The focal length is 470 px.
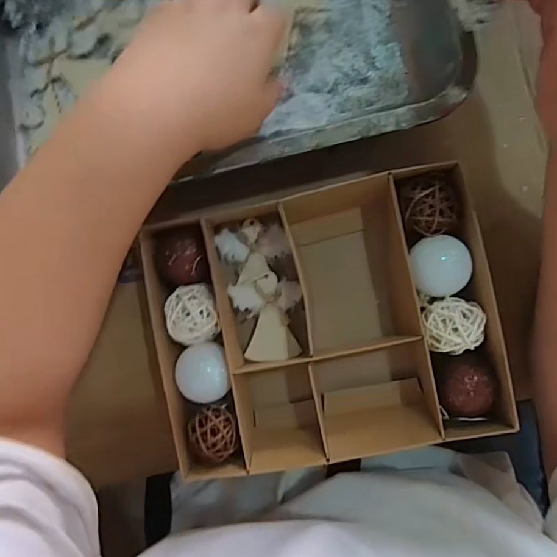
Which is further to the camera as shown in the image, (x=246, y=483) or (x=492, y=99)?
(x=246, y=483)

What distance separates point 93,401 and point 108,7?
29.3cm

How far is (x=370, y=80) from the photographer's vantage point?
12.93 inches

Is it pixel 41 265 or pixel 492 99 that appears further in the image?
pixel 492 99

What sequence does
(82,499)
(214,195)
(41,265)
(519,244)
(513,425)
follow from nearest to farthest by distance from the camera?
(41,265) < (82,499) < (513,425) < (519,244) < (214,195)

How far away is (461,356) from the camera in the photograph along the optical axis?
0.290 m

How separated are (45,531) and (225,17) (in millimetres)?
274

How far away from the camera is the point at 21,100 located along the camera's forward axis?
1.143 ft

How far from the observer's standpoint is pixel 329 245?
1.080 feet

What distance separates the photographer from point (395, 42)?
32.6cm

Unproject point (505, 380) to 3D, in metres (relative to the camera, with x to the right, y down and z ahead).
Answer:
(0.132, 0.059, 0.276)

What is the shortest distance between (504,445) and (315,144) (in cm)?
30.2

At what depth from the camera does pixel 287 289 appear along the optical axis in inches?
12.63

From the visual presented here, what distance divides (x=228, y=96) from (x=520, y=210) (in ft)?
0.651

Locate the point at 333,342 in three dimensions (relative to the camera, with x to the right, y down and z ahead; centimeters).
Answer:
(3.8, 4.4, 32.9)

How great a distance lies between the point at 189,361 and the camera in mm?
312

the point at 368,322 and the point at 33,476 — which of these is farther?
the point at 368,322

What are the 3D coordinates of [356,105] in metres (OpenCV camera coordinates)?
(0.054, -0.120, 0.329)

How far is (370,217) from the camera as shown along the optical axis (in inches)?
12.63

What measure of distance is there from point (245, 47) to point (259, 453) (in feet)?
0.811

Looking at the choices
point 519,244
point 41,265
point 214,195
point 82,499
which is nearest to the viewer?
point 41,265

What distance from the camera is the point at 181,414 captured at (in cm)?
30.7

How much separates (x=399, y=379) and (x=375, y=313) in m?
0.047
